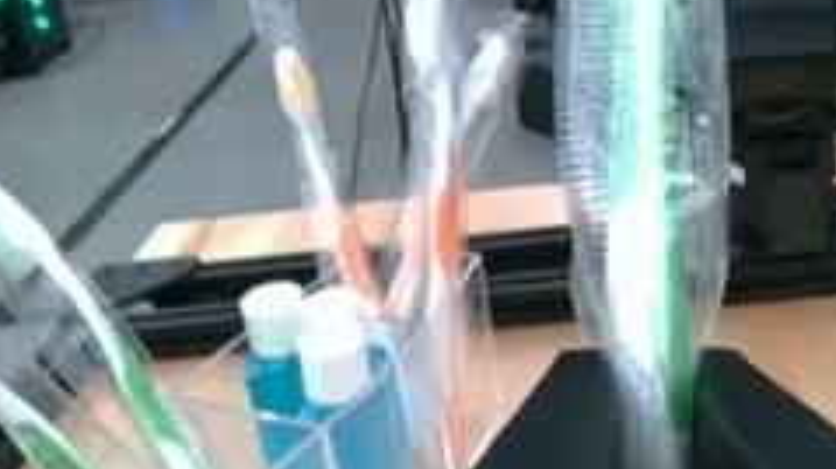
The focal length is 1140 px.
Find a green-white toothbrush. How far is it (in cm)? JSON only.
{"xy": [627, 78], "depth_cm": 10.6}
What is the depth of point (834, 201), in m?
0.563
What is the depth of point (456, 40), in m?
0.456
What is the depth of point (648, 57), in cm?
10.6
